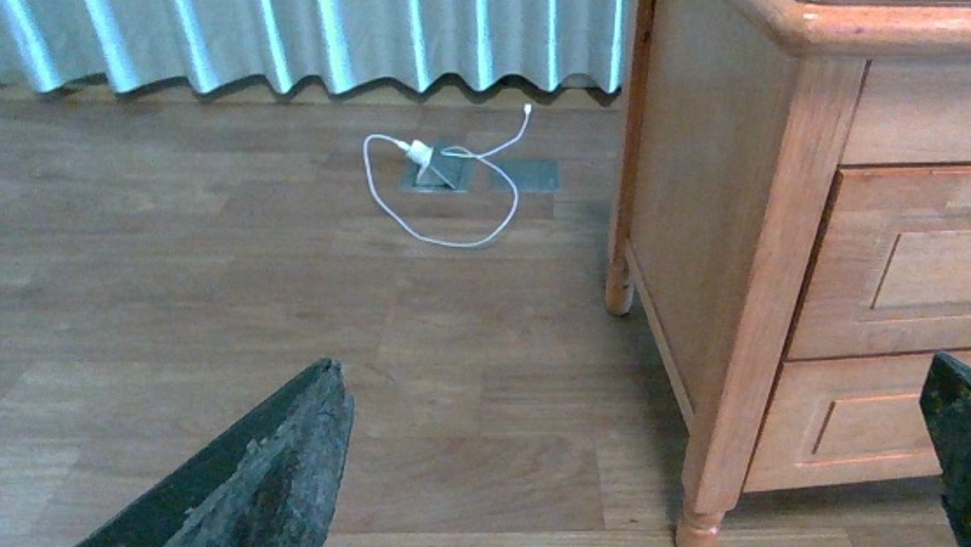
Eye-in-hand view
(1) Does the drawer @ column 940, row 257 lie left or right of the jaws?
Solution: Right.
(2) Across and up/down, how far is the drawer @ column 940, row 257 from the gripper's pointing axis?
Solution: 23.8 centimeters right; 16.0 centimeters down.
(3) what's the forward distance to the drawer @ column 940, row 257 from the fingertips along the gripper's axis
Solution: 30.7 centimeters.
